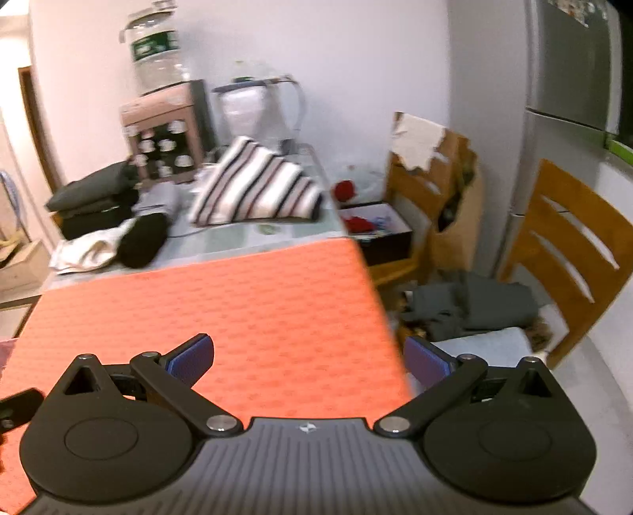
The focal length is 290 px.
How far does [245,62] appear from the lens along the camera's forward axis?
84.1cm

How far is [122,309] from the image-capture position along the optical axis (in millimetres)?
474

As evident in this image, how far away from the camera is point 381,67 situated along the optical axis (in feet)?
3.223

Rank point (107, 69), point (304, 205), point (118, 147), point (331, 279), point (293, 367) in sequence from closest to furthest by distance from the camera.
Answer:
point (293, 367) → point (331, 279) → point (304, 205) → point (107, 69) → point (118, 147)

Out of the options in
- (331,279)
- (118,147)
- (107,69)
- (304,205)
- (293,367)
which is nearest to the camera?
(293,367)

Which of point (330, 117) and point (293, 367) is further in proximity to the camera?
point (330, 117)

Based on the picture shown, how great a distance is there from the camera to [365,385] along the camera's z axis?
0.331 m

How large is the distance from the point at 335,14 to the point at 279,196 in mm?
881

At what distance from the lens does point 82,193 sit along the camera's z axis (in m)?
0.566

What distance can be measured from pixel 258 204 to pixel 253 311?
0.879 ft

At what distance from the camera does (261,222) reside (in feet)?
2.161

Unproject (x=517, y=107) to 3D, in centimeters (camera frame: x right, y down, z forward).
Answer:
(69.8, -54.1, 69.9)

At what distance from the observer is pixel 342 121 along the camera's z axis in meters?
1.119

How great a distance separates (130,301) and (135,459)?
55.0 cm

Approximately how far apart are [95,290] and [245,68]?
852 mm

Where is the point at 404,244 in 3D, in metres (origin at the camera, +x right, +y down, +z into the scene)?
(0.335, -0.084, 1.010)

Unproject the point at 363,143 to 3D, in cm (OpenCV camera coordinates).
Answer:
(23.1, -53.7, 118.3)

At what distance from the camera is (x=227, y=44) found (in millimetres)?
859

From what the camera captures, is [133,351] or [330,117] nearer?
[133,351]

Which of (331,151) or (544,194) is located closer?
(544,194)

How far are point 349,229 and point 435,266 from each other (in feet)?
1.074

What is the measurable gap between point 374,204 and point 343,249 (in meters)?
0.699

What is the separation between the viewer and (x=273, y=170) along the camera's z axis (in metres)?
0.615
